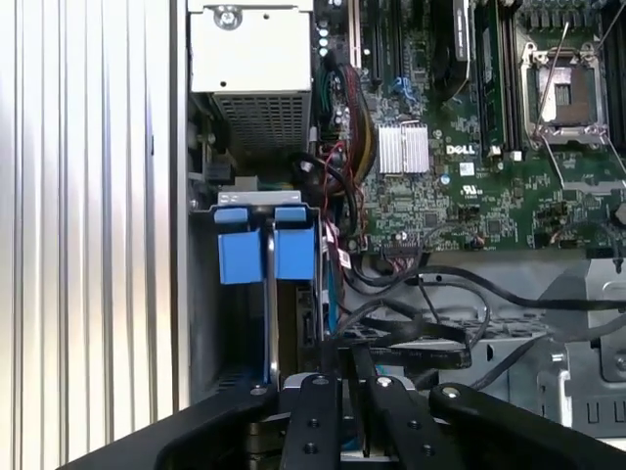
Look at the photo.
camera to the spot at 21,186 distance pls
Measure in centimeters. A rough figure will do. 35 centimeters.
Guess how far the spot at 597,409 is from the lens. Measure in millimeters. 265 millimeters.
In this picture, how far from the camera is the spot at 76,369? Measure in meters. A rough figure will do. 0.34 meters.
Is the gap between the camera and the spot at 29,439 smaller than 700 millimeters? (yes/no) Yes.
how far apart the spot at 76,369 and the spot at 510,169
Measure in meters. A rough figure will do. 0.43 meters.
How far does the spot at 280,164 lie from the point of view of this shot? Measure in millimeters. 340 millimeters.
